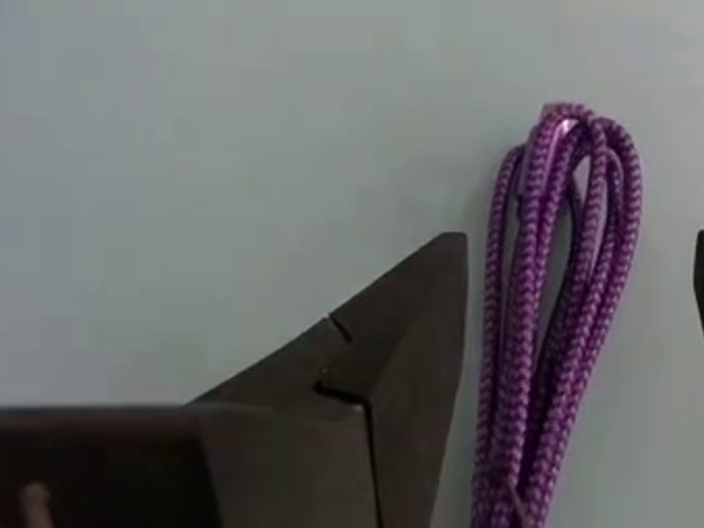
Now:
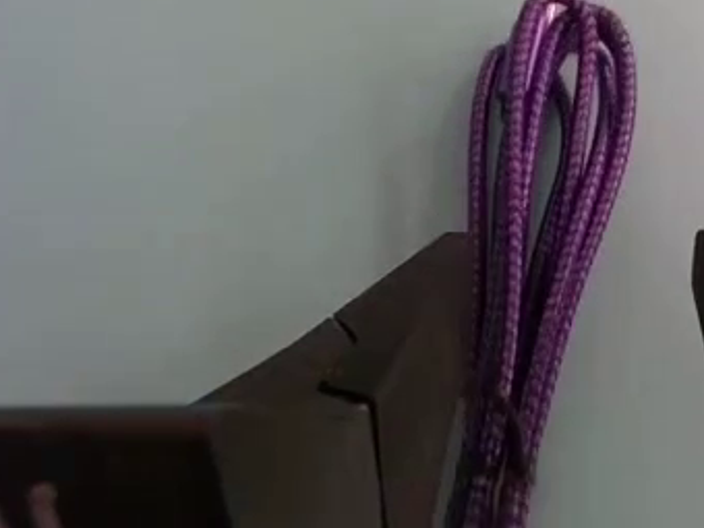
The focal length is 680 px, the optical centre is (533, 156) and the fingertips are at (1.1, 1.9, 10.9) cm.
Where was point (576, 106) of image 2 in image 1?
[587, 205]
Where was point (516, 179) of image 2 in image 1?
[530, 273]
